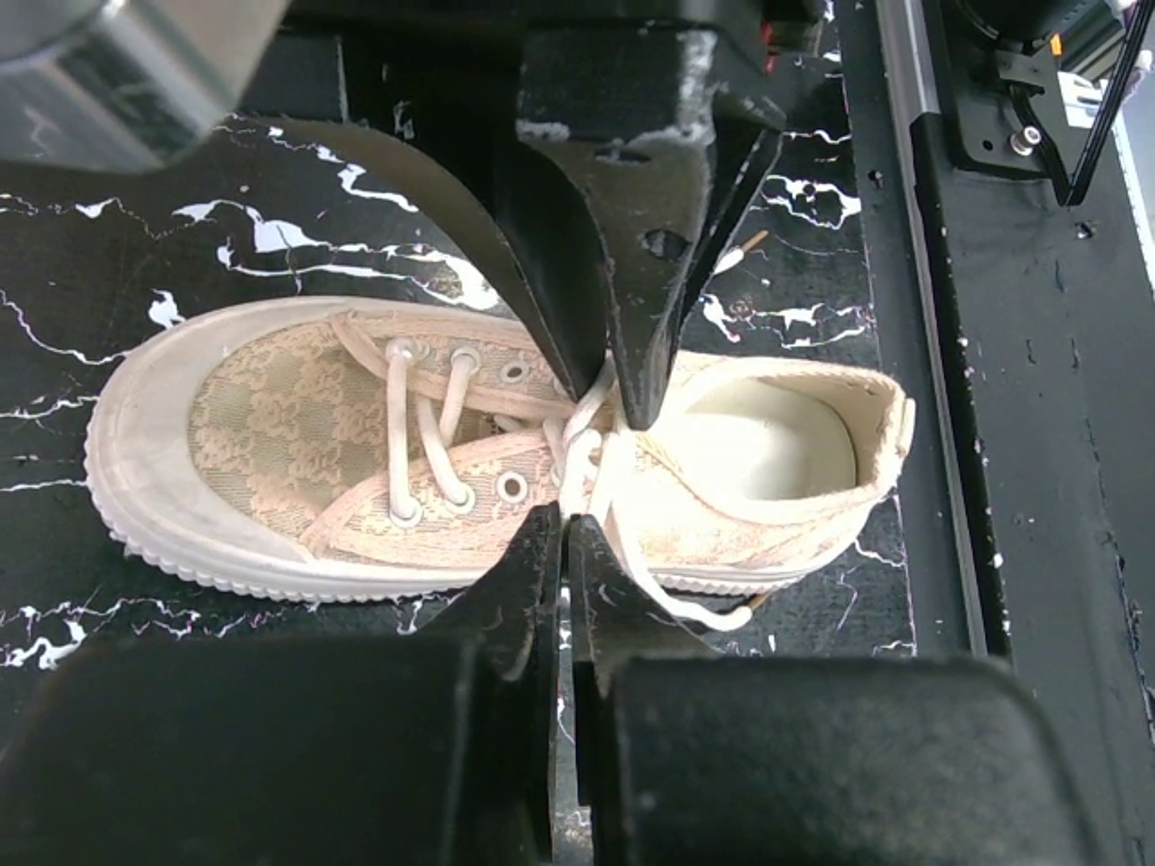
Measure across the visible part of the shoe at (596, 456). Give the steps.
True size: about 22.6 cm
Edges: (88, 442), (901, 465)
Apparent size = sqrt((901 - 88)^2 + (465 - 442)^2) = 813 px
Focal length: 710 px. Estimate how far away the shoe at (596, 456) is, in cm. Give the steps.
Depth = focal length * true size / apparent size = 710 * 22.6 / 813 = 19.7 cm
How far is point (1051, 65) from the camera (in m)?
0.365
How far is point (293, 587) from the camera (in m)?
0.204
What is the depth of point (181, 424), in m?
0.189
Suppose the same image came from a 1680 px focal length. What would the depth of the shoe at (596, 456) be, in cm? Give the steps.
Depth = focal length * true size / apparent size = 1680 * 22.6 / 813 = 46.7 cm
